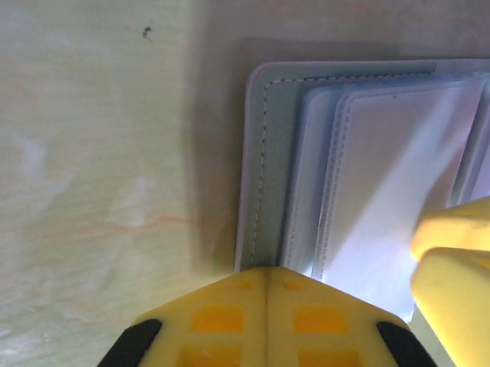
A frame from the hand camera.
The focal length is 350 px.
Q1. In camera terms, does the TCP go up or down to point at the card holder at <264, 166>?
A1. up

Q2. What distance is the card holder at <264, 166> from the camera at (centimetres)? Leave out the unit.
A2. 8.0

